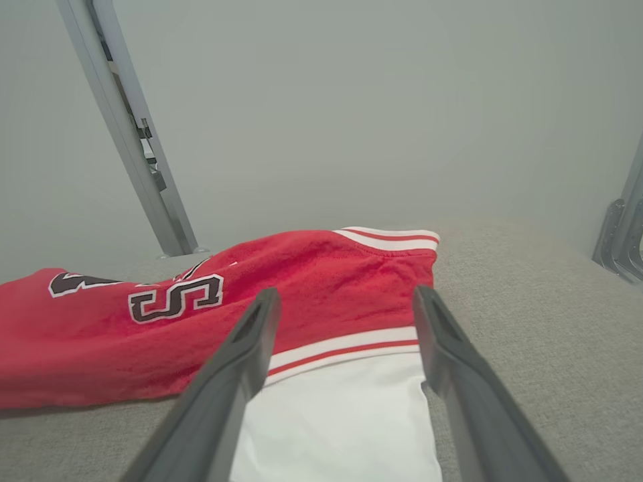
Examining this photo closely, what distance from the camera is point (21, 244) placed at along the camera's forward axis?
690mm

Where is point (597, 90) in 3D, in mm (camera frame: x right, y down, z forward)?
(523, -288, 608)

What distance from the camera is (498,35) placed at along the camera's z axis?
56.7 cm

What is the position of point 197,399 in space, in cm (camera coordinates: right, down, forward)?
(-2.5, 3.2, 6.6)

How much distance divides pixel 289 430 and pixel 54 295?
193mm

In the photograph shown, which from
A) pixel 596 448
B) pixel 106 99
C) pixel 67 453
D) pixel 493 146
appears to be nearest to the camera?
pixel 596 448

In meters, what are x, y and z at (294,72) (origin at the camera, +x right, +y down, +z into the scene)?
(-0.046, -0.284, 0.585)

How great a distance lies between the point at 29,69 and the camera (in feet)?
1.826

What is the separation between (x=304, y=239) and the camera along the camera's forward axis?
22.5 cm

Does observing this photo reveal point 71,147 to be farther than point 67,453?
Yes

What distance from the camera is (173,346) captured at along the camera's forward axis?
0.635ft

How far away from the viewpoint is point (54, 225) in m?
0.677

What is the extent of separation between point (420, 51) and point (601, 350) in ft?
1.775

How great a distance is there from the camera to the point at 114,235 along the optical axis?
694mm

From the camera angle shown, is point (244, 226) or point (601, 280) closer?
point (601, 280)

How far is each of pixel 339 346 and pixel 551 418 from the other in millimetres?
128

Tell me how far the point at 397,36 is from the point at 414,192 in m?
0.276

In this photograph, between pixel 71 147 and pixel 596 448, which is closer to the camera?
pixel 596 448

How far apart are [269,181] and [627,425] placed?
615 mm

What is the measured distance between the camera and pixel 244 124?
621 millimetres

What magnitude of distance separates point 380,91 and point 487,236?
354mm

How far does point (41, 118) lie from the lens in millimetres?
589

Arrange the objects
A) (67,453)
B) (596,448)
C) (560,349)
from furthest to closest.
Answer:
(560,349), (67,453), (596,448)
